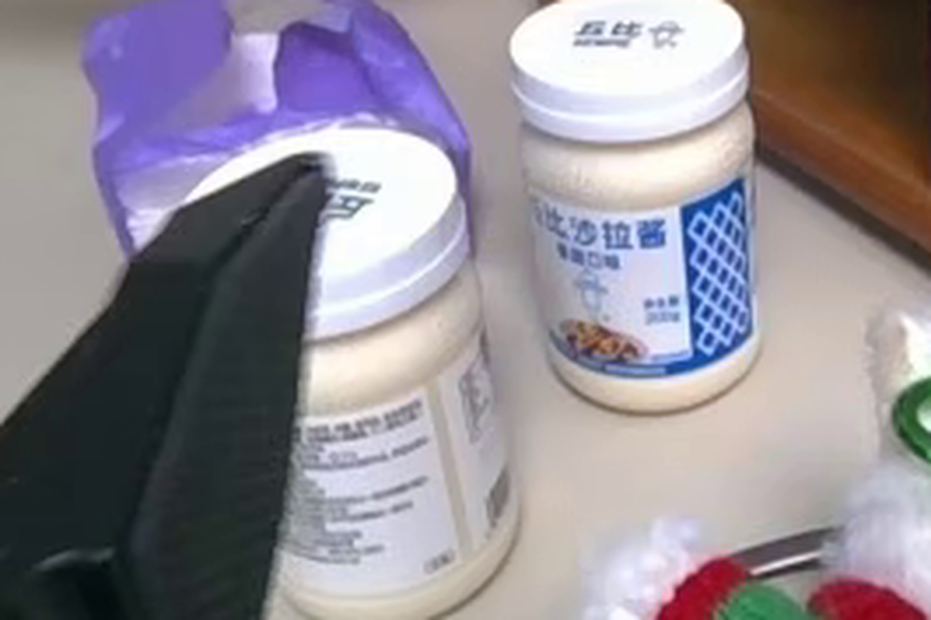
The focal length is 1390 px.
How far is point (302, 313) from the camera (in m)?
0.103
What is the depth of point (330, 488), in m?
0.261
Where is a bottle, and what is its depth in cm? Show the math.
Position in the image: (628, 78)
Opposite edges: (528, 212), (751, 187)
Apparent size = √((751 − 528)² + (212 − 187)²) = 224 px
Real size ≈ 5.1 cm
Depth = focal length × real size ÷ apparent size = 1390 × 5.1 ÷ 224 = 31.6 cm
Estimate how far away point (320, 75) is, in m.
0.370
